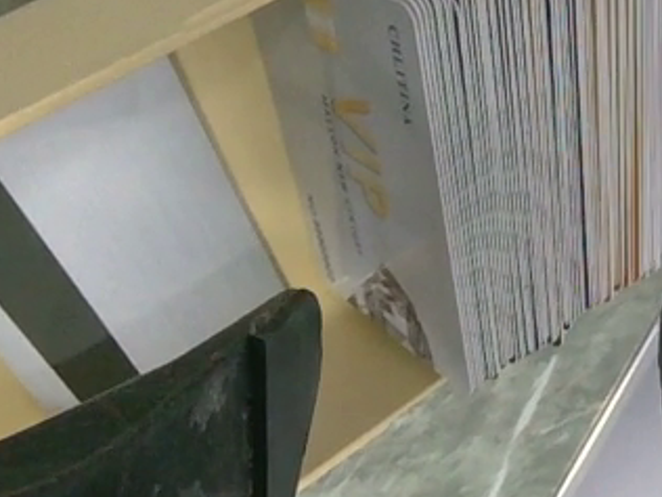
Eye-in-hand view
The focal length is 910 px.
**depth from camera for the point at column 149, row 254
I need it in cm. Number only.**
20.0

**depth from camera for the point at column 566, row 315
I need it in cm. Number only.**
18.4

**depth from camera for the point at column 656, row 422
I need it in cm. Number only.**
35.2

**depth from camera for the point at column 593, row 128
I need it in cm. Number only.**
16.0

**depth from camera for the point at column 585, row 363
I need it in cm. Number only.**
30.2

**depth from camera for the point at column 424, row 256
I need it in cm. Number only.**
16.9

